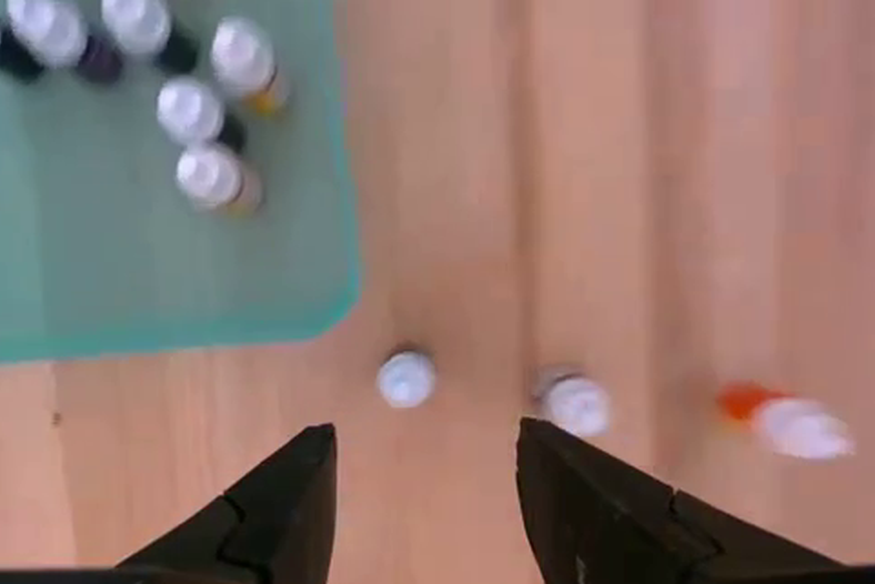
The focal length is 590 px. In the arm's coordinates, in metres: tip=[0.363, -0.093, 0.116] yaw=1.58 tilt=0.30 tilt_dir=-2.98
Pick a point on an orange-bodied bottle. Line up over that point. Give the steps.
Orange-bodied bottle: at (775, 419)
Where the gripper would land: (411, 378)
Offset right in the image ≈ 0.120 m
Offset up in the image ≈ -0.014 m
Image right, in the arm's axes = (cos(yaw), sin(yaw)) = (cos(1.58), sin(1.58)) = (-0.009, 1.000)
Image up, in the arm's axes = (-sin(yaw), cos(yaw)) = (-1.000, -0.009)
Move = offset right × image right + offset up × image up = 0.120 × (-0.009, 1.000) + (-0.014) × (-1.000, -0.009) = (0.013, 0.120) m
Goal = tip + move = (0.363, -0.093) + (0.013, 0.120) = (0.376, 0.027) m
Length of the move = √(0.013² + 0.120²) = 0.121 m
Already lined up (within 0.02 m)? 0.121 ≥ 0.02, so no
